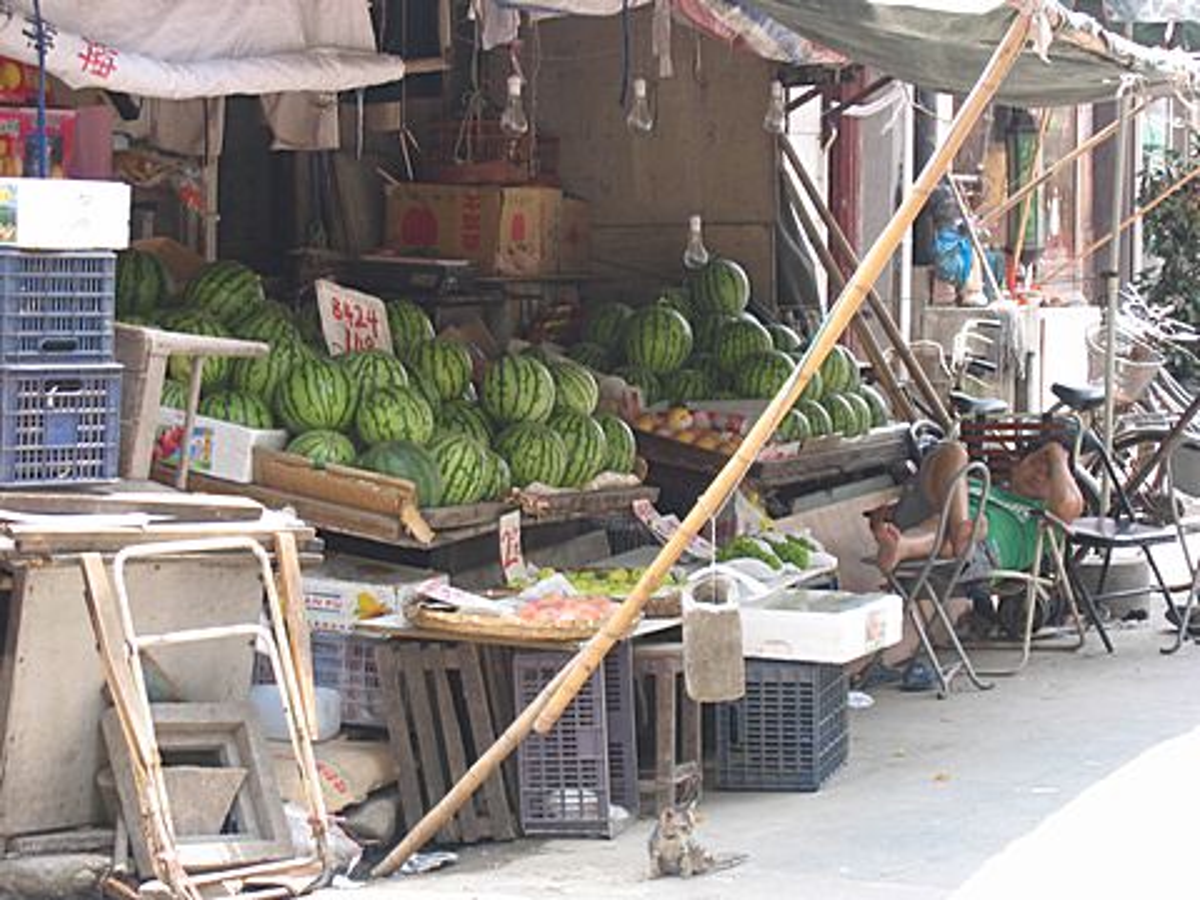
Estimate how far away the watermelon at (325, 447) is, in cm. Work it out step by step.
Edge pixels: (284, 448), (356, 450)
True size ≈ 26.3 cm
Size in the image = √((356 - 284)² + (450 - 448)²) = 72 px
Focal length ≈ 2380 px
Depth = focal length · true size / size in the image = 2380 · 26.3 / 72 = 869.4 cm
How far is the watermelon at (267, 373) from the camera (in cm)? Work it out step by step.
Edge pixels: (297, 338), (246, 392)
True size ≈ 28.3 cm
Size in the image = √((297 - 246)² + (392 - 338)²) = 74 px
Depth = focal length · true size / size in the image = 2380 · 28.3 / 74 = 910.2 cm
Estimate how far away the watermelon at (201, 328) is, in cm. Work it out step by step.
Edge pixels: (205, 312), (205, 388)
True size ≈ 28.5 cm
Size in the image = 388 - 312 = 76 px
Depth = focal length · true size / size in the image = 2380 · 28.5 / 76 = 892.5 cm
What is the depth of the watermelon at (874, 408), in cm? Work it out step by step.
Edge pixels: (865, 385), (882, 426)
True size ≈ 23.4 cm
Size in the image = √((882 - 865)² + (426 - 385)²) = 44 px
Depth = focal length · true size / size in the image = 2380 · 23.4 / 44 = 1265.7 cm
